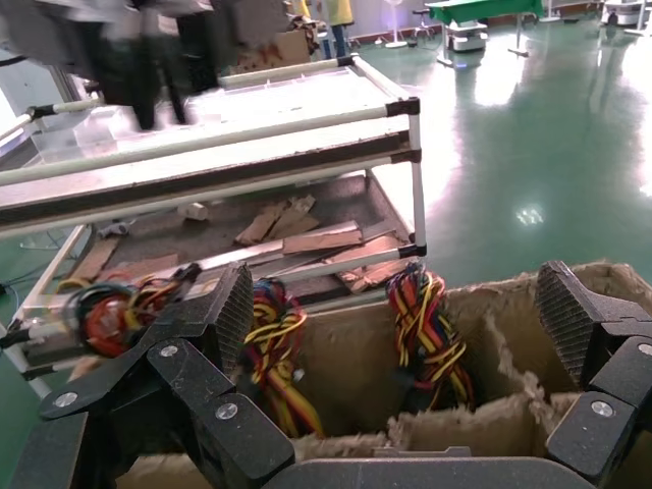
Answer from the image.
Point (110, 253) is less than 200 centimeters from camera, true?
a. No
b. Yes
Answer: b. Yes
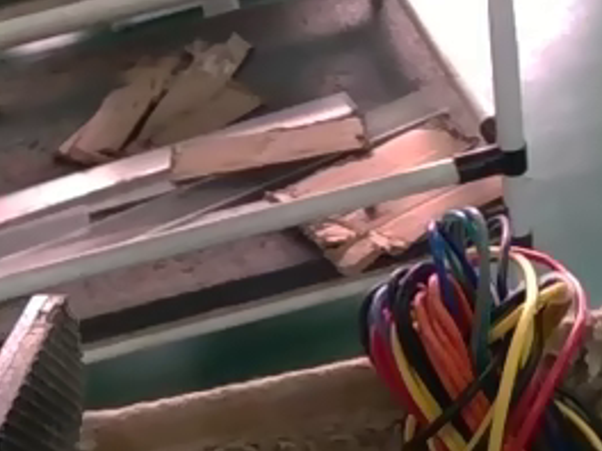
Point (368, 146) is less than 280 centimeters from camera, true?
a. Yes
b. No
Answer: a. Yes
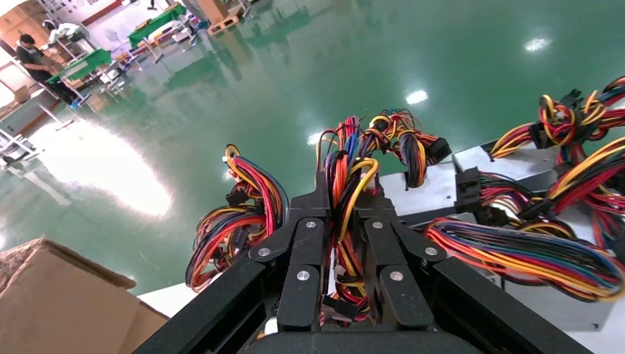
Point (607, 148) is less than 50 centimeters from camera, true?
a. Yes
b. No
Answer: a. Yes
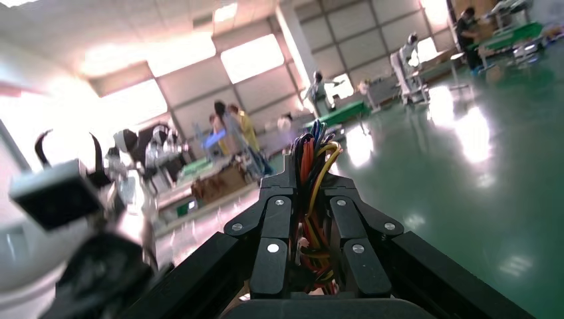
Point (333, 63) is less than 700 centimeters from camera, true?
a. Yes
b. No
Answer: b. No
